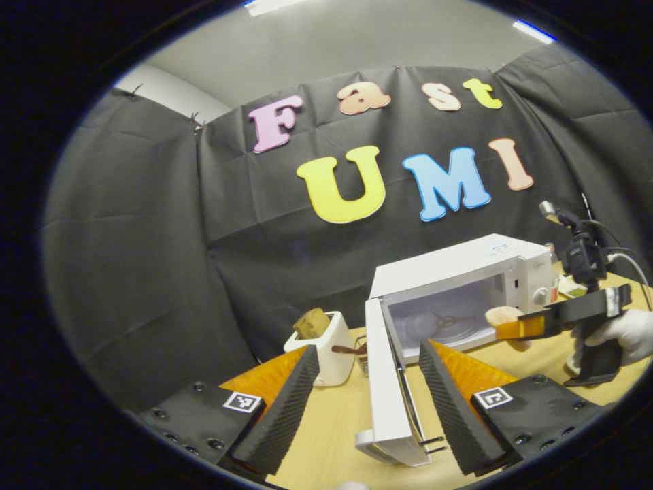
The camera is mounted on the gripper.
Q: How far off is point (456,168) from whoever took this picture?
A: 78.4 centimetres
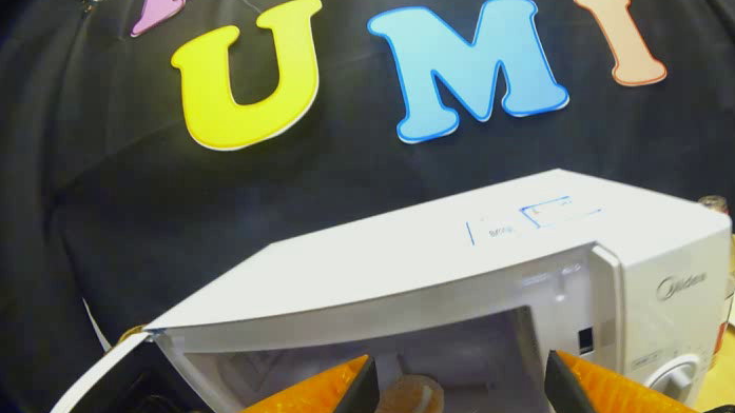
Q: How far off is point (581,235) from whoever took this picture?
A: 15.7 centimetres
